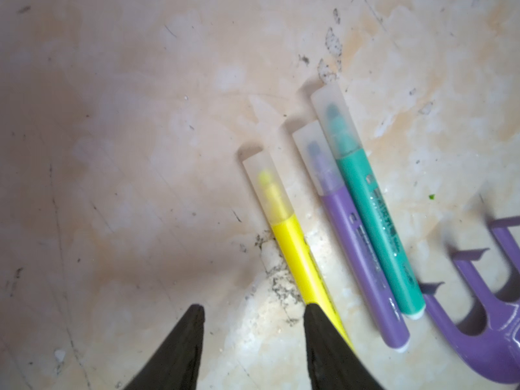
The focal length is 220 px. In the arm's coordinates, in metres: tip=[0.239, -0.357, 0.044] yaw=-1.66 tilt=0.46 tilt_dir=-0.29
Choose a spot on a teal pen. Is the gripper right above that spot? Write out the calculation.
Teal pen: pixel (376, 229)
Going straight down, the gripper lands at: (247, 284)
Offset right in the picture ~ 0.071 m
Offset up in the picture ~ 0.031 m
Picture right, in the arm's axes = (cos(yaw), sin(yaw)) = (cos(-1.66), sin(-1.66)) = (-0.089, -0.996)
Picture up, in the arm's axes = (-sin(yaw), cos(yaw)) = (0.996, -0.089)
Move = offset right * picture right + offset up * picture up = 0.071 * (-0.089, -0.996) + 0.031 * (0.996, -0.089) = (0.025, -0.073) m
New position = tip + move = (0.239, -0.357) + (0.025, -0.073) = (0.264, -0.430) m
Length of the move = sqrt(0.025**2 + (-0.073)**2) = 0.077 m
Lined up (within 0.02 m)? 0.077 >= 0.02, so no
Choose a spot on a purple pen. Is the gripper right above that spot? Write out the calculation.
Purple pen: pixel (359, 257)
Going straight down, the gripper lands at: (247, 284)
Offset right in the picture ~ 0.062 m
Offset up in the picture ~ 0.017 m
Picture right, in the arm's axes = (cos(yaw), sin(yaw)) = (cos(-1.66), sin(-1.66)) = (-0.089, -0.996)
Picture up, in the arm's axes = (-sin(yaw), cos(yaw)) = (0.996, -0.089)
Move = offset right * picture right + offset up * picture up = 0.062 * (-0.089, -0.996) + 0.017 * (0.996, -0.089) = (0.011, -0.063) m
New position = tip + move = (0.239, -0.357) + (0.011, -0.063) = (0.250, -0.420) m
Length of the move = sqrt(0.011**2 + (-0.063)**2) = 0.064 m
Lined up (within 0.02 m)? 0.064 >= 0.02, so no
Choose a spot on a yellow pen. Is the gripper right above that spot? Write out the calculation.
Yellow pen: pixel (288, 236)
Going straight down, the gripper lands at: (247, 284)
Offset right in the picture ~ 0.022 m
Offset up in the picture ~ 0.028 m
Picture right, in the arm's axes = (cos(yaw), sin(yaw)) = (cos(-1.66), sin(-1.66)) = (-0.089, -0.996)
Picture up, in the arm's axes = (-sin(yaw), cos(yaw)) = (0.996, -0.089)
Move = offset right * picture right + offset up * picture up = 0.022 * (-0.089, -0.996) + 0.028 * (0.996, -0.089) = (0.026, -0.024) m
New position = tip + move = (0.239, -0.357) + (0.026, -0.024) = (0.265, -0.381) m
Length of the move = sqrt(0.026**2 + (-0.024)**2) = 0.035 m
Lined up (within 0.02 m)? 0.035 >= 0.02, so no
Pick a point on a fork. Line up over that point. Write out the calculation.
Fork: pixel (494, 304)
Going straight down, the gripper lands at: (247, 284)
Offset right in the picture ~ 0.155 m
Offset up in the picture ~ -0.016 m
Picture right, in the arm's axes = (cos(yaw), sin(yaw)) = (cos(-1.66), sin(-1.66)) = (-0.089, -0.996)
Picture up, in the arm's axes = (-sin(yaw), cos(yaw)) = (0.996, -0.089)
Move = offset right * picture right + offset up * picture up = 0.155 * (-0.089, -0.996) + (-0.016) * (0.996, -0.089) = (-0.030, -0.153) m
New position = tip + move = (0.239, -0.357) + (-0.030, -0.153) = (0.209, -0.510) m
Length of the move = sqrt((-0.030)**2 + (-0.153)**2) = 0.156 m
Lined up to begin with (within 0.02 m)? 0.156 >= 0.02, so no
